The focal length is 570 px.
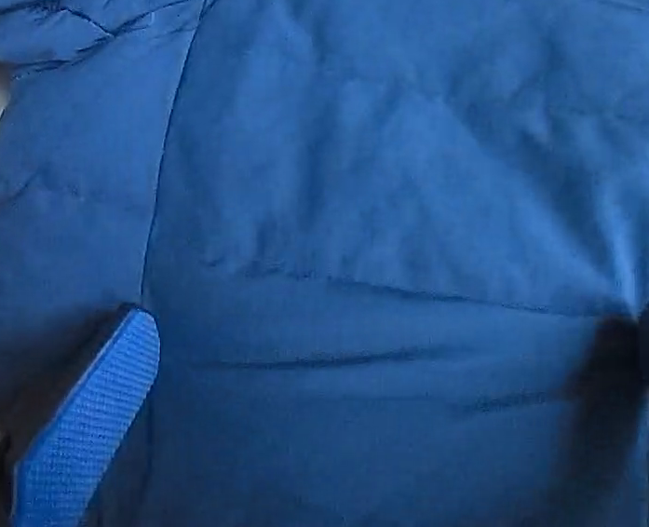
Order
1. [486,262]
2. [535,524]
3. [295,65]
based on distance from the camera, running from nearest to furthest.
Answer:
[535,524], [486,262], [295,65]

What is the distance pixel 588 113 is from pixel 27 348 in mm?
140

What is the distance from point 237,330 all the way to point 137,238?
3.2 cm

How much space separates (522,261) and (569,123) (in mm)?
39

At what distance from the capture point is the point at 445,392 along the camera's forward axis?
10.4cm

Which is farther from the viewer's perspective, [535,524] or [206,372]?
[206,372]

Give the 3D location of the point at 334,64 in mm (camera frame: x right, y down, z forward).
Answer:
(2, -49, 136)

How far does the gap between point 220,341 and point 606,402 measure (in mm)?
76

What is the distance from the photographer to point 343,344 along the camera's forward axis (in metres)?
0.109

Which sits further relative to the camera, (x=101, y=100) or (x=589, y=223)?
(x=101, y=100)

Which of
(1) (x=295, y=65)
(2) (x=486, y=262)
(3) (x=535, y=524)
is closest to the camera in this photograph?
(3) (x=535, y=524)

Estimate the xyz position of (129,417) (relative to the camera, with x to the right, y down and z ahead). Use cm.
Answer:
(-3.7, 3.0, 10.3)

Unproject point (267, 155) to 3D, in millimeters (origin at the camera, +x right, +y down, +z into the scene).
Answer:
(-13, -24, 127)

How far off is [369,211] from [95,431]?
7.0 centimetres

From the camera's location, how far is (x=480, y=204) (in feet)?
0.386

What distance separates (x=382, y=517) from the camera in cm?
9.7

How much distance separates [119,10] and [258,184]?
0.071 m

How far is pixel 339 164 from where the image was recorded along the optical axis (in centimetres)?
12.5

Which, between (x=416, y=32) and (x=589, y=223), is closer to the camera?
(x=589, y=223)

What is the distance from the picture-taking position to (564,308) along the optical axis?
107mm

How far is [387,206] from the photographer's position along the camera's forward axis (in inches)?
4.71

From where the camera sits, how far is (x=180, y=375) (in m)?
0.114

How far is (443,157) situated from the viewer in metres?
0.123
